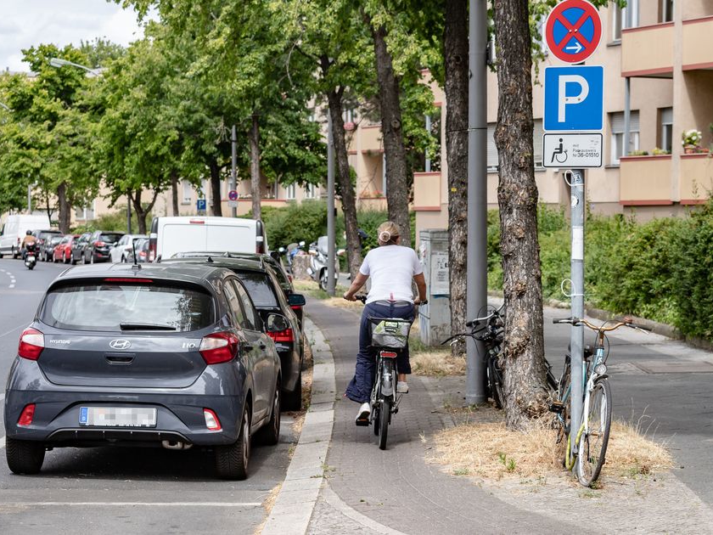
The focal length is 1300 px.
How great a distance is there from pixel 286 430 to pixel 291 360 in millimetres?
1154

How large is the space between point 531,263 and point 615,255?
14385 mm

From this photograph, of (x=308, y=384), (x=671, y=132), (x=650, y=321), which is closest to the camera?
(x=308, y=384)

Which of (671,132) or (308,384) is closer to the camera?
(308,384)

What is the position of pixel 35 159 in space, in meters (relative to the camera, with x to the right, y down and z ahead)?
(-19.46, -6.56, 79.31)

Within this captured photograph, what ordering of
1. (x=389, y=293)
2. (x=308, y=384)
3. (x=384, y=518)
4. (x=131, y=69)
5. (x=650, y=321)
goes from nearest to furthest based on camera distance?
1. (x=384, y=518)
2. (x=389, y=293)
3. (x=308, y=384)
4. (x=650, y=321)
5. (x=131, y=69)

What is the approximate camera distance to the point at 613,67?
118 ft

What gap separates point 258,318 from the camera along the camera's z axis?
10.8m

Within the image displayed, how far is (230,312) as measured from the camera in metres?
9.44

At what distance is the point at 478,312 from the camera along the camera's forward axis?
1206cm

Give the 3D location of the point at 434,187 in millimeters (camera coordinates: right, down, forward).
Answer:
(2579, -2664, 43277)

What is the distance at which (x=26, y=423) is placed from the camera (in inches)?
347

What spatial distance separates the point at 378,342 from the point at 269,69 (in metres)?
23.3

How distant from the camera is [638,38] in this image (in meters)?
33.1

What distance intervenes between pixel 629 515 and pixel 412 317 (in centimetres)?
374

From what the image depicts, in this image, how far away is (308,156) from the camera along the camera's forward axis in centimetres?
4903

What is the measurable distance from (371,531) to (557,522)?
1.02 meters

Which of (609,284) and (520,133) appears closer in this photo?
(520,133)

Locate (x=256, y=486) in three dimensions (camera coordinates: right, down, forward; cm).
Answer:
(-68, 150, 895)

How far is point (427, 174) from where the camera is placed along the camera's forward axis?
4337 centimetres

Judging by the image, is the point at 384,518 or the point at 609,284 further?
the point at 609,284

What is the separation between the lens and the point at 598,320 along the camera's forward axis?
23.4 meters

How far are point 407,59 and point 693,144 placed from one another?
12.6 meters
